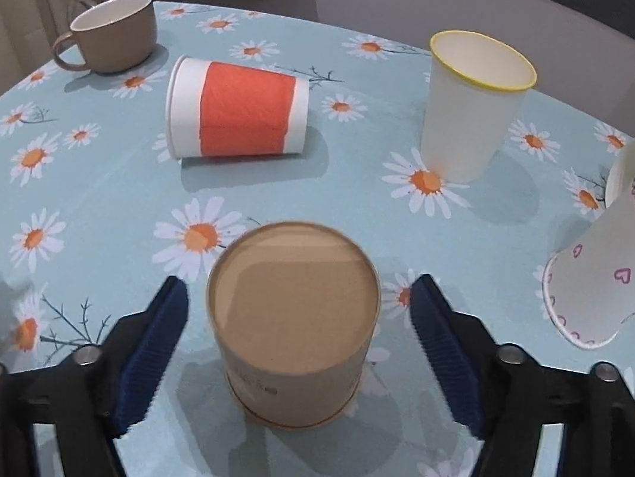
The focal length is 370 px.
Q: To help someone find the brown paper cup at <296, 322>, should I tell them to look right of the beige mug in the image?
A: yes
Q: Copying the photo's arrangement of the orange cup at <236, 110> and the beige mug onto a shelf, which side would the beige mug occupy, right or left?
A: left
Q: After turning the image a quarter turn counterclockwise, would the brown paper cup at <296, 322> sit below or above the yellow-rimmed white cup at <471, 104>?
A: below
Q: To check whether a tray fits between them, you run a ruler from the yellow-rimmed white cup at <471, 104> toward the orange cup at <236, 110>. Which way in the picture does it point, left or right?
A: left
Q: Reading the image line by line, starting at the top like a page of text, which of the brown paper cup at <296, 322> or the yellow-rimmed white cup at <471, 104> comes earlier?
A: the yellow-rimmed white cup
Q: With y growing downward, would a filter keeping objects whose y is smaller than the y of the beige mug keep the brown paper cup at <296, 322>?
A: no
